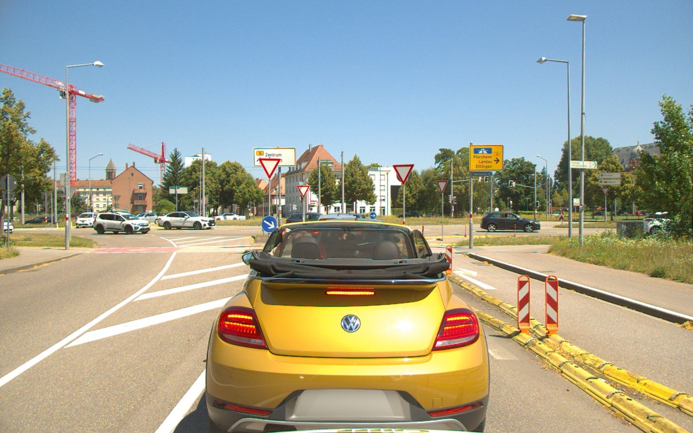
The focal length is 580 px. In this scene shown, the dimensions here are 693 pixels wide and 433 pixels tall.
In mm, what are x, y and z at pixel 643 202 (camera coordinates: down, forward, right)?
(-403, 24403, 12204)

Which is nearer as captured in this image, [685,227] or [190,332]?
[190,332]

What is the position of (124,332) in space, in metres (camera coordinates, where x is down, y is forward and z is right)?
(1.50, 7.68, -3.00)

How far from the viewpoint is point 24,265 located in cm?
1858

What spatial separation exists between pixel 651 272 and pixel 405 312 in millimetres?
12140

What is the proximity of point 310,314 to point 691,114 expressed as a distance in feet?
82.1

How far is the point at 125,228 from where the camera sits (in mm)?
43750

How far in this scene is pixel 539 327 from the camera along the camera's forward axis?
7.61m

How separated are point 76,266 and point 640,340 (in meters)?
17.2

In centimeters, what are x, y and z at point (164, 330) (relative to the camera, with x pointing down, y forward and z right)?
(148, 768, -247)

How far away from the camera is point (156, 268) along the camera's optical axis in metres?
17.2

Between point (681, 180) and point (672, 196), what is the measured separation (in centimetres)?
89

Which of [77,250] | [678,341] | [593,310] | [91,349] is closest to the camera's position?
[91,349]

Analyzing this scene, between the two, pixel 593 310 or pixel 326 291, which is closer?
pixel 326 291

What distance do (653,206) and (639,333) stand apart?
61.2ft

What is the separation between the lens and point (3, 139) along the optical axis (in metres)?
35.3

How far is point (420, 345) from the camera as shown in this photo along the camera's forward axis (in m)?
3.26

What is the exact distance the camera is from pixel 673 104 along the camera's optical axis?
23252mm

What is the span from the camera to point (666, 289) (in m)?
11.1

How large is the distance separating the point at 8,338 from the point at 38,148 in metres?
33.2

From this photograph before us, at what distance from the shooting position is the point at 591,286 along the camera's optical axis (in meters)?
11.9

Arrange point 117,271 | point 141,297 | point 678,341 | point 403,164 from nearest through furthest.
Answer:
point 678,341, point 141,297, point 117,271, point 403,164

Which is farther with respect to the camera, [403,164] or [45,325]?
[403,164]
